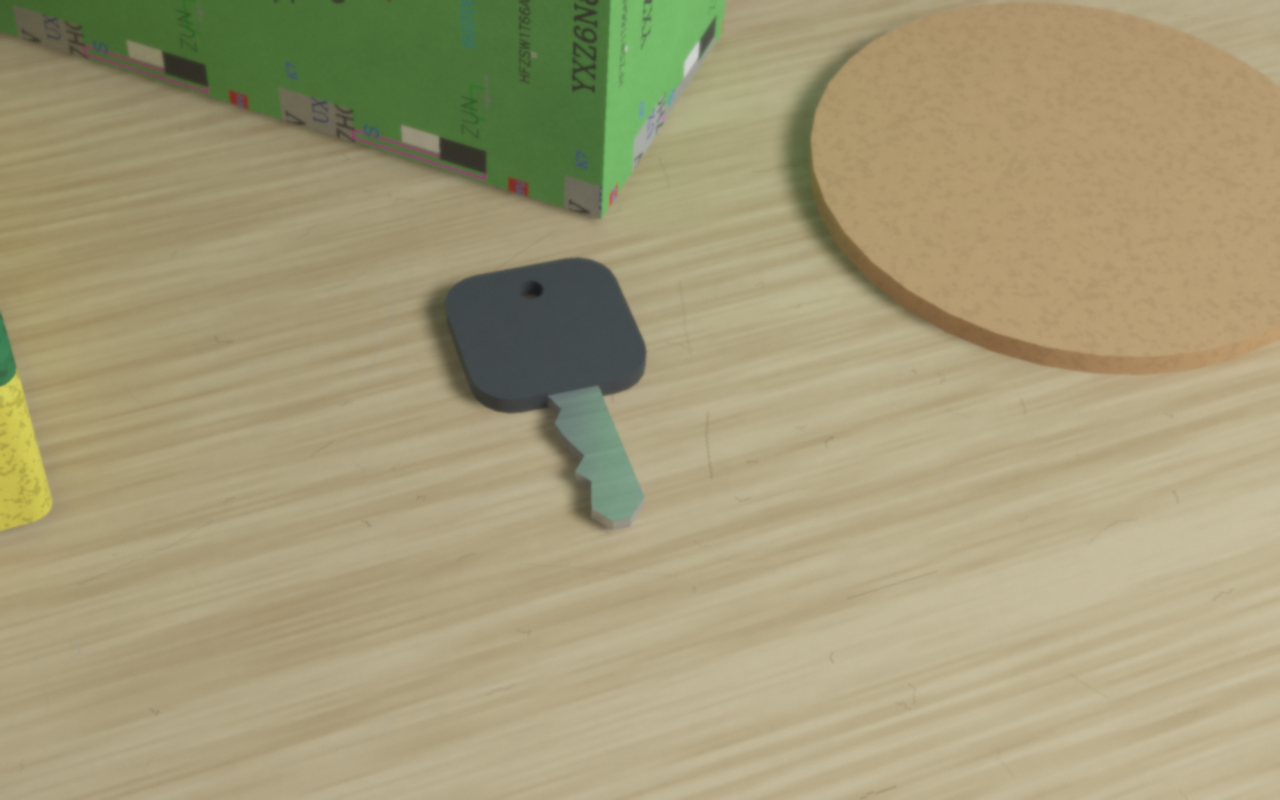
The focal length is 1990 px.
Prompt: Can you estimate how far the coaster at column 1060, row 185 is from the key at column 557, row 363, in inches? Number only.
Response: 3.6

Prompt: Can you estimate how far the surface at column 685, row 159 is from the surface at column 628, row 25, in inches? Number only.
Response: 1.4

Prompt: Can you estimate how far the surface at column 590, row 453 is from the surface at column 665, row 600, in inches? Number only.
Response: 1.0

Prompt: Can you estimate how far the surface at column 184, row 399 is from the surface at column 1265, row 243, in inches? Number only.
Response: 6.7

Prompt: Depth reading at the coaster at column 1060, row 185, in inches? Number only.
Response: 12.8

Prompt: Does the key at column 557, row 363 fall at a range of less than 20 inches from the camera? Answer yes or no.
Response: yes

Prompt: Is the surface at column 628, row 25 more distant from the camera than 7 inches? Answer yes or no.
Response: yes

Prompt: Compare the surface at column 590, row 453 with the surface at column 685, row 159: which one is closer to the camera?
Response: surface at column 590, row 453

